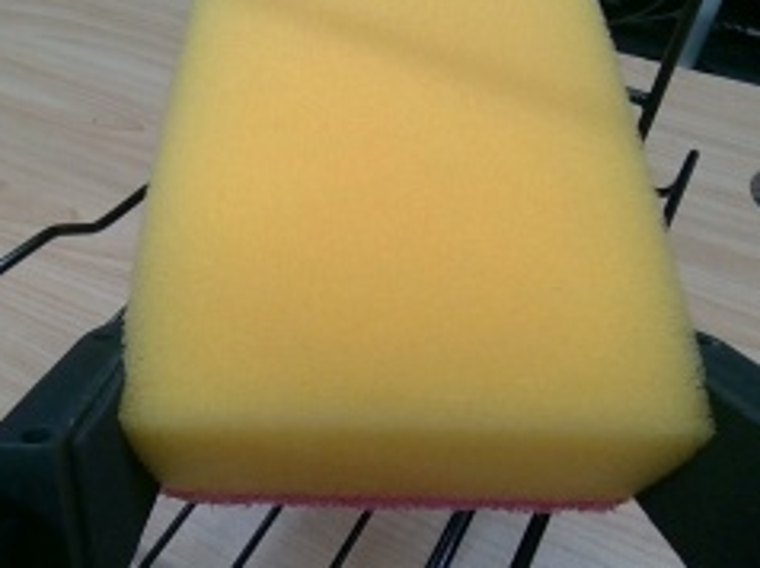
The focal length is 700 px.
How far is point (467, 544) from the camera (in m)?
0.19
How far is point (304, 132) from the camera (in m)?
0.09
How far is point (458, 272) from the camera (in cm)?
8.2
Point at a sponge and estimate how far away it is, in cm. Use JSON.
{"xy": [407, 339], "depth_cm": 7.8}
